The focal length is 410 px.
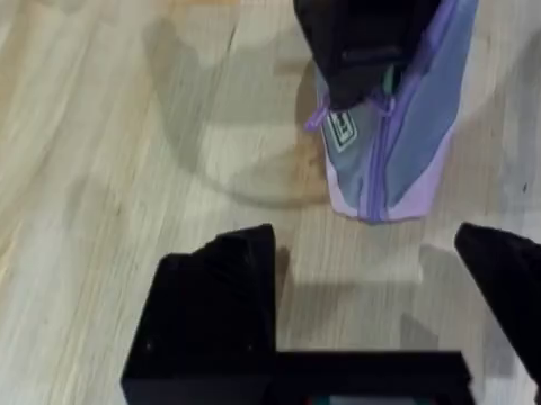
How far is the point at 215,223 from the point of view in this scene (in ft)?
1.053

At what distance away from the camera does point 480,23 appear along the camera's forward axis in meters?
0.328

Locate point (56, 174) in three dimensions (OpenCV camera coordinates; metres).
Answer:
(-0.184, -0.024, 0.356)

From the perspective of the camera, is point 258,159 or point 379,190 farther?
point 258,159

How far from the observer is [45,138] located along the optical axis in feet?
1.206

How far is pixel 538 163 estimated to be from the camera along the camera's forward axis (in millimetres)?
294

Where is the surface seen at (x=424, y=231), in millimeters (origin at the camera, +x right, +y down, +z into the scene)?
(111, 21, 294)

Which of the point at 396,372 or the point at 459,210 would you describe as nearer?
the point at 396,372

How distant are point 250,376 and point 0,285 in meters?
0.319

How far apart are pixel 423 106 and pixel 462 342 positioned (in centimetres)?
16.0

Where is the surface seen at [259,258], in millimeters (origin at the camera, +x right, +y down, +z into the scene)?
(-4, 23, 172)

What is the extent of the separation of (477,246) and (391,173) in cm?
7.8

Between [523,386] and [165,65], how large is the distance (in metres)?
0.366

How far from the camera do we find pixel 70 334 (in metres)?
0.316

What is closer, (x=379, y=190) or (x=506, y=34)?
(x=379, y=190)

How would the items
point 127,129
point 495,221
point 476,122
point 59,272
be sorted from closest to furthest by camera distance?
point 495,221 < point 476,122 < point 59,272 < point 127,129

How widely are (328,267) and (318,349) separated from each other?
57 millimetres

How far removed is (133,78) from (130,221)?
0.132m

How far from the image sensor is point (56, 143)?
364 millimetres

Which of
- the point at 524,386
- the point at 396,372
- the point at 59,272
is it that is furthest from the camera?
the point at 59,272

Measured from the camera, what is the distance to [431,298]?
0.924ft

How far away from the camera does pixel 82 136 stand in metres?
0.362

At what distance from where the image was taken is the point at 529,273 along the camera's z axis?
167mm
